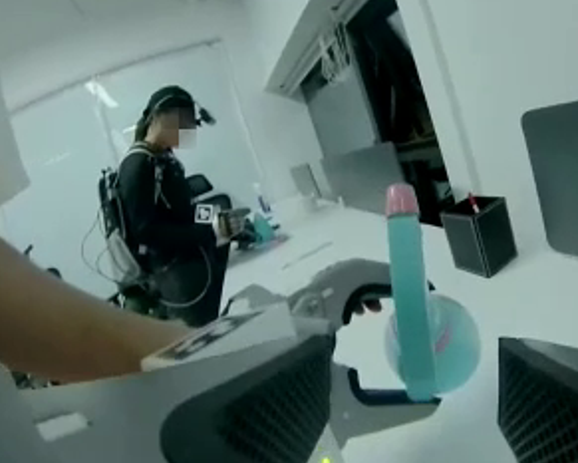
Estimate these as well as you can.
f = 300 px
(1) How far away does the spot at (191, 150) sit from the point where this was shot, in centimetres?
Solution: 258.7
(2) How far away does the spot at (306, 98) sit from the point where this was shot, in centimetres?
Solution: 258.0
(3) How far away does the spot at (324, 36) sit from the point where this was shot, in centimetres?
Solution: 147.3
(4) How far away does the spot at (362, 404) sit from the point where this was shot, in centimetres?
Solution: 17.9
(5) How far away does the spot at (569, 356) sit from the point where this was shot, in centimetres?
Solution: 6.3
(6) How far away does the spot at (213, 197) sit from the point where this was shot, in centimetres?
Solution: 259.0
